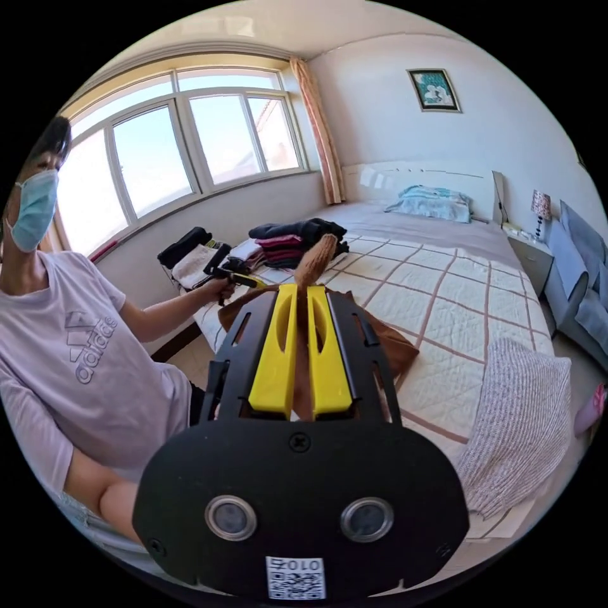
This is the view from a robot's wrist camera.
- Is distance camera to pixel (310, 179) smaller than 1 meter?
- No
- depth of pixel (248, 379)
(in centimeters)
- 6.7 centimeters
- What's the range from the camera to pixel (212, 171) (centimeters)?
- 130.0 centimeters
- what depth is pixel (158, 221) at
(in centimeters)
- 101.5 centimeters
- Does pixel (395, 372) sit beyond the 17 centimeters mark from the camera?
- Yes
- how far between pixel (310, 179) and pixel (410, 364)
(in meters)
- 2.274 meters
